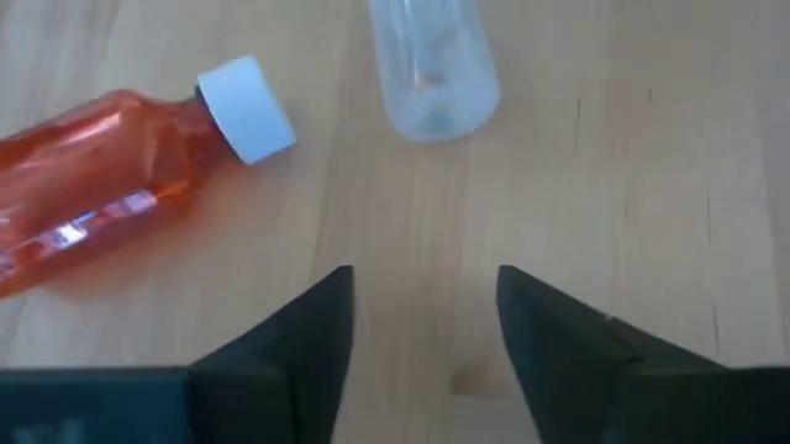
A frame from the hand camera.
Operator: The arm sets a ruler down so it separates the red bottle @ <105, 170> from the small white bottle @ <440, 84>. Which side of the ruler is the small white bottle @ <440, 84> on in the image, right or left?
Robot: right
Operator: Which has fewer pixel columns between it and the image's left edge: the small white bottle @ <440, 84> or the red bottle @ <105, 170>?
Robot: the red bottle
